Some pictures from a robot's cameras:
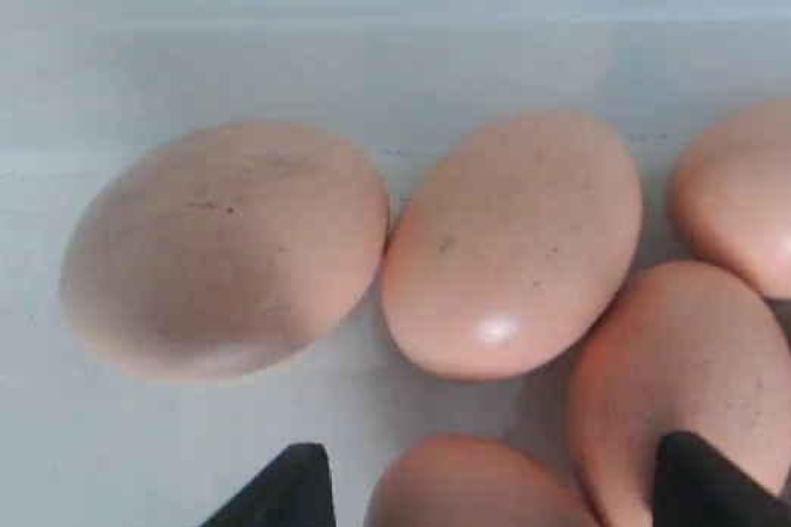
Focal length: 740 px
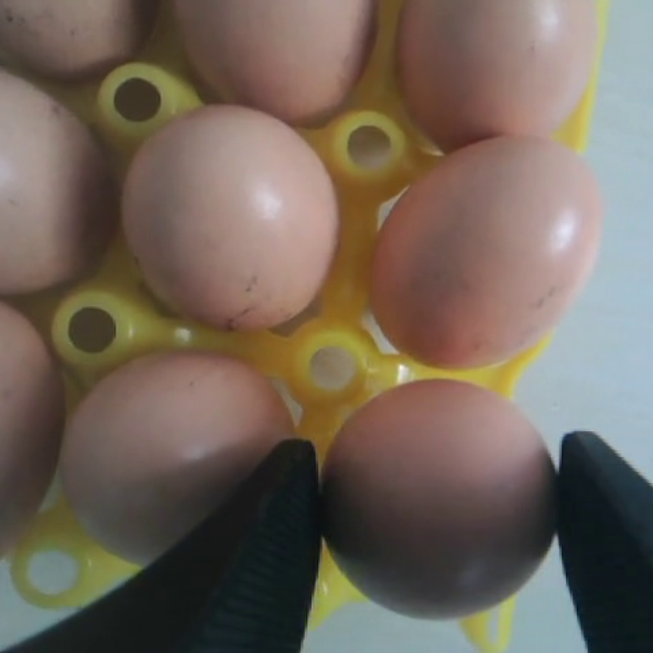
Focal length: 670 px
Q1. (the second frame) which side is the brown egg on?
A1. right

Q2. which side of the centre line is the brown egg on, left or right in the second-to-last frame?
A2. left

